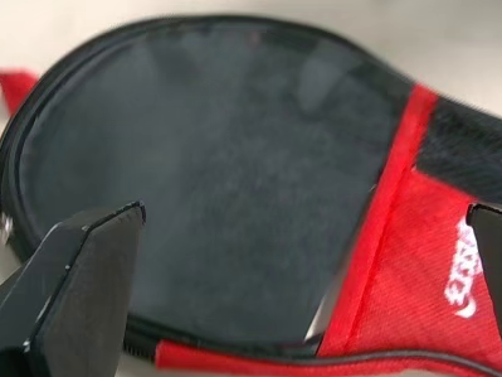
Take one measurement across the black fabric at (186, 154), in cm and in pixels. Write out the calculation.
Physical size: about 13.4 cm
Endpoints: (53, 98), (356, 227)
Size in pixels = sqrt((356 - 53)^2 + (227 - 98)^2) = 329 px
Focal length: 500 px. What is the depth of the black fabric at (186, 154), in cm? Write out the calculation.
Distance from the camera = focal length * physical size / size in pixels = 500 * 13.4 / 329 = 20.4 cm
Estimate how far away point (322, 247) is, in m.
0.185
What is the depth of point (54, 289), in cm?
6.5
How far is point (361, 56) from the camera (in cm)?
23.9
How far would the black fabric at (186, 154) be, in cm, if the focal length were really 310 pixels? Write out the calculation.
Distance from the camera = focal length * physical size / size in pixels = 310 * 13.4 / 329 = 12.6 cm
